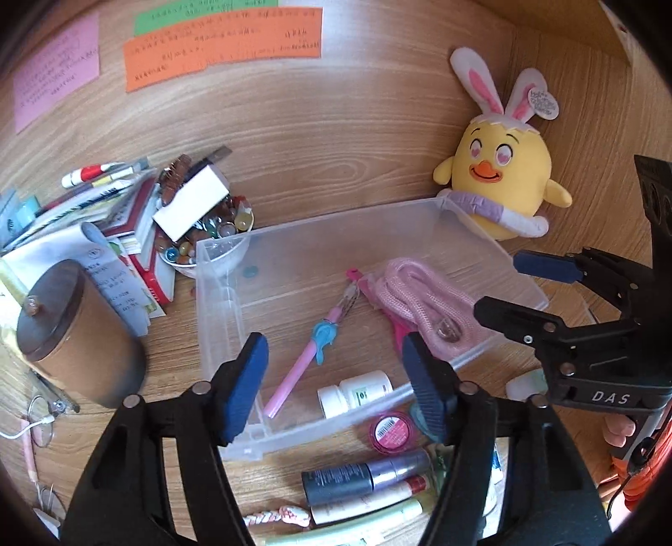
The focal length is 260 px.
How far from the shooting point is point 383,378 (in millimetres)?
168

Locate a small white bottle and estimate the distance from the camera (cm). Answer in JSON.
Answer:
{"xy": [357, 393], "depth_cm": 16.1}

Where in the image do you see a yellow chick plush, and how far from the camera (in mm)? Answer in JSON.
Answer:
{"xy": [504, 185], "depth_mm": 254}

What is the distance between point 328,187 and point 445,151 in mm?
201

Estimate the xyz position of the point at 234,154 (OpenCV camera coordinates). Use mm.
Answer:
(-115, -132, 254)

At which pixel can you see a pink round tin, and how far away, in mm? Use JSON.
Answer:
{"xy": [393, 433], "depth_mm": 158}

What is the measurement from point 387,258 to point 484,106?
27.4cm

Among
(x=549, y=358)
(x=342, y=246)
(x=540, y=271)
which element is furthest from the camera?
(x=342, y=246)

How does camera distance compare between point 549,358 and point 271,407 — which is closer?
point 549,358

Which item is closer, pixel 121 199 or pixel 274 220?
pixel 121 199

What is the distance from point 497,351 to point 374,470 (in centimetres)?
16.7

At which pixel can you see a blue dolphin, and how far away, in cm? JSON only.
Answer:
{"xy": [311, 353], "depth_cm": 19.8}

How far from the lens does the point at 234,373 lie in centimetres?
8.1

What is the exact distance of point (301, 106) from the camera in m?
0.24

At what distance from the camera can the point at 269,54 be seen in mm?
186

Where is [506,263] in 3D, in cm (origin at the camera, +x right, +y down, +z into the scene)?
(15.8, -0.7, 20.2)

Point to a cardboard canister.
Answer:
[76,336]

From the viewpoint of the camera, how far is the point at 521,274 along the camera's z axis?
188mm

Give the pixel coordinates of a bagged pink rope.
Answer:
(420, 294)

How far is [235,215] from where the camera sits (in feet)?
0.81

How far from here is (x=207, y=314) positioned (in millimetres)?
150

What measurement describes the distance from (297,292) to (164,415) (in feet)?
0.66

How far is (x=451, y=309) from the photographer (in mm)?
203
